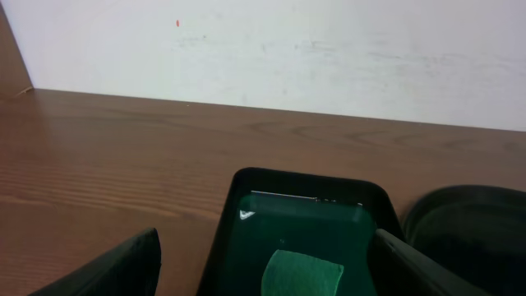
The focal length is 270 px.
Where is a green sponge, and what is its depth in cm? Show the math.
Pixel: (300, 275)
Endpoints: (264, 272), (342, 272)
Span in the image = 342 − 264 = 78 px
Physical span ≈ 7.1 cm
Depth = focal length × physical span / span in the image = 270 × 7.1 / 78 = 24.6 cm
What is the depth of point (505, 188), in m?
0.39
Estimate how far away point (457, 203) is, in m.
0.37
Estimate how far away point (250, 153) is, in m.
0.45
